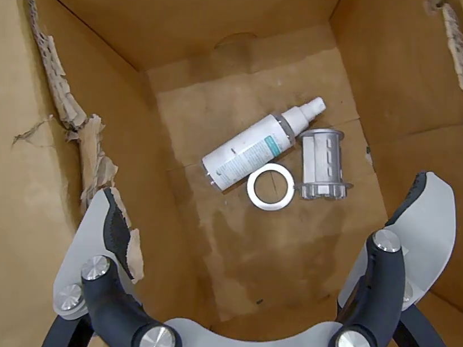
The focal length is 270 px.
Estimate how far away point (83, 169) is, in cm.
15.6
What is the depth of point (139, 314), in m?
0.068
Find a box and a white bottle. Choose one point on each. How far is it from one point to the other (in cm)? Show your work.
Box: pixel (159, 16), depth: about 21.6 cm
White bottle: pixel (272, 135), depth: about 26.2 cm
Offset in the image plane: about 13.0 cm
Depth offset = 26.2 - 21.6 = 4.6 cm
Distance = sqrt(offset in the image plane^2 + depth offset^2) = sqrt(13.0^2 + 4.6^2) = 13.8 cm
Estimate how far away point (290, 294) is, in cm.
29.2
